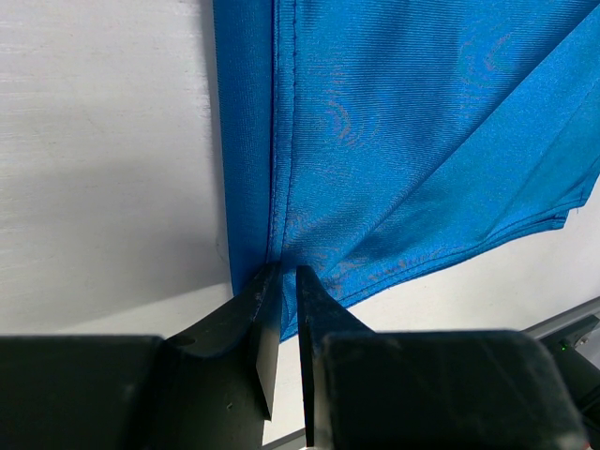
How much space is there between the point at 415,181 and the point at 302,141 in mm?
63

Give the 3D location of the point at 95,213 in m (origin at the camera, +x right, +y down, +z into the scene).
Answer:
(-0.062, -0.005, 0.109)

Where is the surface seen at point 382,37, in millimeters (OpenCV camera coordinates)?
(25, -61, 116)

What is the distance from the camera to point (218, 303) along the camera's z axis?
15.6 cm

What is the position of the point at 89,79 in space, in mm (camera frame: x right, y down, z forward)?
(-52, -37, 89)

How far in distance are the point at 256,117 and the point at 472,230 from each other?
0.151 metres

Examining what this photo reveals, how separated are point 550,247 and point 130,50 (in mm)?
313

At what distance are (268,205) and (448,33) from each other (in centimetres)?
8.7

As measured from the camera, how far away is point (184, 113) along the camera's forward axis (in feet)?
0.340

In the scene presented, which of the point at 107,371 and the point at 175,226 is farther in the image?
the point at 175,226

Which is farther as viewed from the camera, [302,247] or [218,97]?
[302,247]

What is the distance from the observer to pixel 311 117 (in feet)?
0.400

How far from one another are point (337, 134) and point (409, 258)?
96 mm

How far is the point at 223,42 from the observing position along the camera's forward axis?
0.314 feet

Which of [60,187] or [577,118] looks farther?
[577,118]

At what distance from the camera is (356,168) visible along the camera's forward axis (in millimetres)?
144

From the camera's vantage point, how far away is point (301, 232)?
0.492 ft

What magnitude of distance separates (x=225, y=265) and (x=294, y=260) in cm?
3.0

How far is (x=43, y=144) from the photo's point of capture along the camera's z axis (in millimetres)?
92

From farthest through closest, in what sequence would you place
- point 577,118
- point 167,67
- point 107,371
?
point 577,118, point 167,67, point 107,371

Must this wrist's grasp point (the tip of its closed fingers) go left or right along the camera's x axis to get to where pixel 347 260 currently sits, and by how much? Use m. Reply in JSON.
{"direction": "right", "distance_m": 0.027}

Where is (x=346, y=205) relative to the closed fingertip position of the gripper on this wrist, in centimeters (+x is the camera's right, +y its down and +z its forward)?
(2.4, -2.6, 0.2)

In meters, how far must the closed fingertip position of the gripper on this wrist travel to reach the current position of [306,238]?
0.015

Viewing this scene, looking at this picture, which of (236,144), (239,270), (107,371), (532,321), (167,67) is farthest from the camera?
(532,321)

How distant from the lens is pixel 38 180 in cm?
9.7

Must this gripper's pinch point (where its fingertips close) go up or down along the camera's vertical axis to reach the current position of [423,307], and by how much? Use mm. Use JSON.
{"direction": "down", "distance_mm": 35}

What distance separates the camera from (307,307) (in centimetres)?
9.5
